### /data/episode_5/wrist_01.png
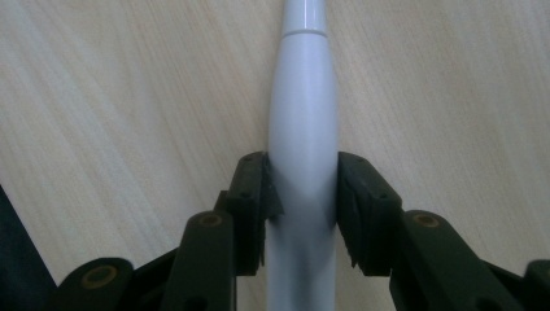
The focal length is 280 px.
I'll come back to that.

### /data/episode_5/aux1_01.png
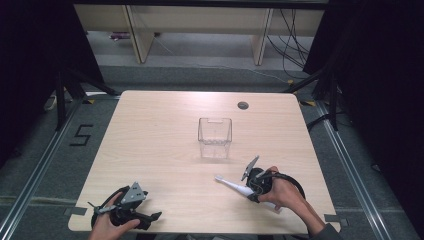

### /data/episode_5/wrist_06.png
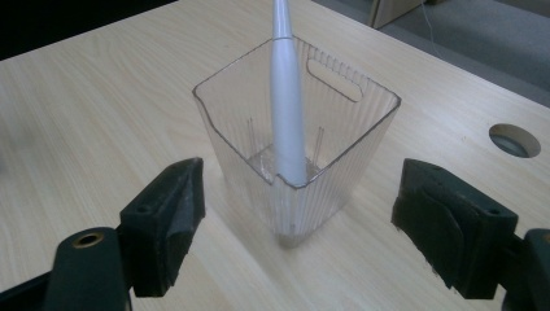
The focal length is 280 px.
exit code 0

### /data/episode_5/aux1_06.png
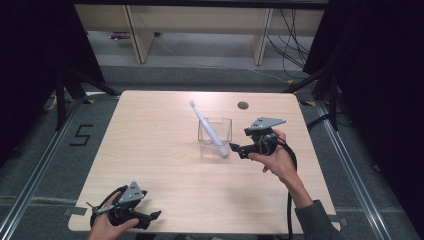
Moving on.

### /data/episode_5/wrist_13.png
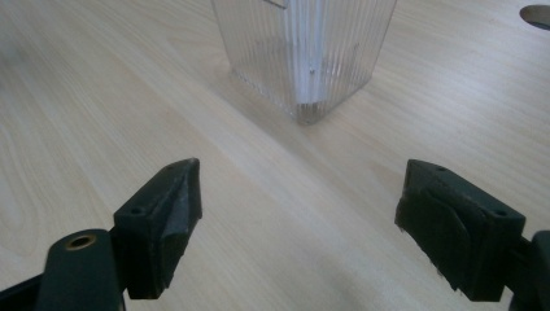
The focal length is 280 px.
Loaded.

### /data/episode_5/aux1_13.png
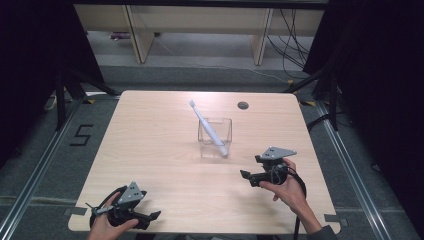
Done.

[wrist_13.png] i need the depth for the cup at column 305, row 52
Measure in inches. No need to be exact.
Approximately 6 inches.
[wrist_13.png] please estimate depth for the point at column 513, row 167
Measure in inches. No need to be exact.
7 inches or so.
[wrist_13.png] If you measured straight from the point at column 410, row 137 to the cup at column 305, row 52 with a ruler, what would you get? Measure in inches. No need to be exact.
About 4 inches.
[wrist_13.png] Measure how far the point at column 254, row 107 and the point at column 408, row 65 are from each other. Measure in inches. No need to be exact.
It comes to 6 inches.
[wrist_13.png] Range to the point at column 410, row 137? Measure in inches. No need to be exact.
Depth: 8 inches.
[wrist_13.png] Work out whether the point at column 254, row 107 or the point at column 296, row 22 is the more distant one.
The point at column 254, row 107, by depth.
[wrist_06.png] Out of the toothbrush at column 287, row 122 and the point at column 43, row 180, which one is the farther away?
The point at column 43, row 180, by depth.
